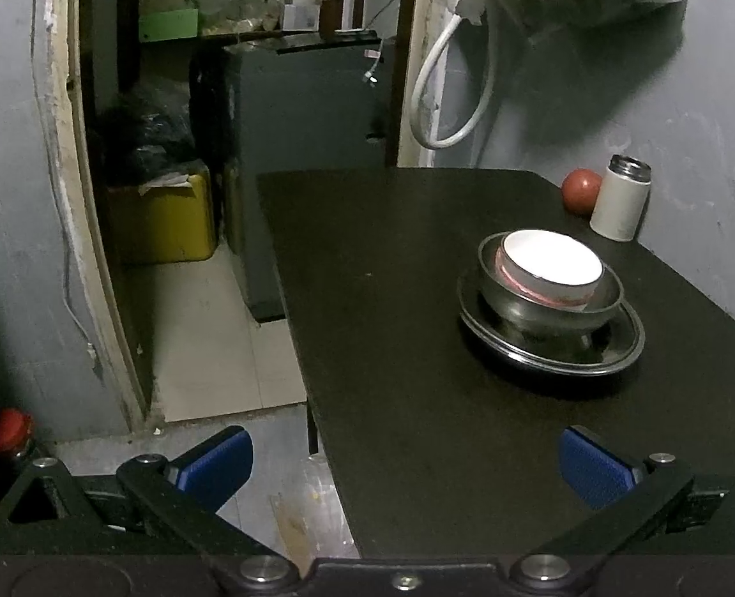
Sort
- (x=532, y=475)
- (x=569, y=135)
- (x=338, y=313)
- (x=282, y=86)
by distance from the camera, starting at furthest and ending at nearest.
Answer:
(x=282, y=86) → (x=569, y=135) → (x=338, y=313) → (x=532, y=475)

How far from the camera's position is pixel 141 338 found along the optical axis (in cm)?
149.9

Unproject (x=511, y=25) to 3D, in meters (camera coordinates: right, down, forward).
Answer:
(0.269, -0.537, 0.795)

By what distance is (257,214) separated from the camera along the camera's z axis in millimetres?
1392

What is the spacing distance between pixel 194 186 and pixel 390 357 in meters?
1.58

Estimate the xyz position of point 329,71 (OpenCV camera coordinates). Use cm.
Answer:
(-11.0, -60.5, 117.8)

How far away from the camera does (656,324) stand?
1.403 feet

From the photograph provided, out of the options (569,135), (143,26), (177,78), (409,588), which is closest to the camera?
(409,588)

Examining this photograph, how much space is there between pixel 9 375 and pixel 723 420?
1391mm

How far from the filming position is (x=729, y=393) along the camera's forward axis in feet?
1.12

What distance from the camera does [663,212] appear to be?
551 mm

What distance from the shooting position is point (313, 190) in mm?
644

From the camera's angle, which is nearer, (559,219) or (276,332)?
(559,219)

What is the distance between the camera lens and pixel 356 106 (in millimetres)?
1253

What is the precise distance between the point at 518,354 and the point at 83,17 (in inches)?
38.95

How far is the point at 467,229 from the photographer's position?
571 mm

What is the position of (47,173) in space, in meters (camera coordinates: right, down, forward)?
(-0.640, -0.249, 0.771)

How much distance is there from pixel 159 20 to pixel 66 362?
1427 mm

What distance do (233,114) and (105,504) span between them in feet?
4.44

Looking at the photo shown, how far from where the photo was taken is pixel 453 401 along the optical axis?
332mm

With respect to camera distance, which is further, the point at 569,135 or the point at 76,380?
the point at 76,380

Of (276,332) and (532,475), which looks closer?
(532,475)

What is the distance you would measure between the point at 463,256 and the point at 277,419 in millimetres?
915
